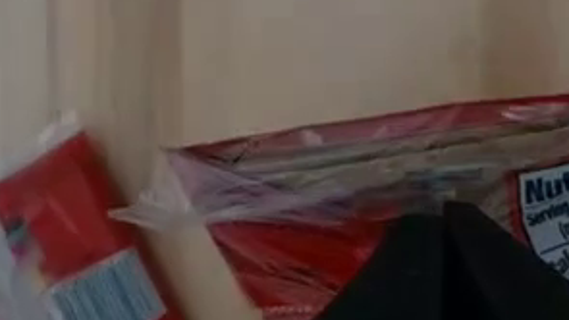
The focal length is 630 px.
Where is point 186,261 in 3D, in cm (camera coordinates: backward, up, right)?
(-23.2, -3.5, -3.3)

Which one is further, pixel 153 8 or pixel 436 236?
pixel 153 8

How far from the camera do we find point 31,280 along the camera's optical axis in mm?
237

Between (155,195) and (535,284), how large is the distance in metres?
0.178

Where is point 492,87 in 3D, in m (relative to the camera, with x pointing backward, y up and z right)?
(-0.197, 0.024, 0.068)

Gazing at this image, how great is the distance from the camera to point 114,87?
231 millimetres

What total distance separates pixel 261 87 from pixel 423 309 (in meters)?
0.158

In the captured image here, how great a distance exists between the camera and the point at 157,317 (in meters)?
0.229

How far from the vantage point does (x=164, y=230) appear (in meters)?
0.232

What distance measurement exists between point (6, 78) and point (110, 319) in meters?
0.094

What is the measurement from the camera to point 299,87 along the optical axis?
21.4 cm

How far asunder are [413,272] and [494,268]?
10mm

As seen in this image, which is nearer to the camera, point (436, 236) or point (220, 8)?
point (436, 236)

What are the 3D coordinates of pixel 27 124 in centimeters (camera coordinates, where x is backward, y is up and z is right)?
(-24.1, 1.3, -9.0)

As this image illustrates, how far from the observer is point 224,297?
0.229 meters

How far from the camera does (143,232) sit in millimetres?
235

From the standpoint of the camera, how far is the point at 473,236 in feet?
0.280

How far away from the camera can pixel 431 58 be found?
0.201 meters

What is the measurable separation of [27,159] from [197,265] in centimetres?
7.1

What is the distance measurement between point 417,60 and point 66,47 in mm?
124
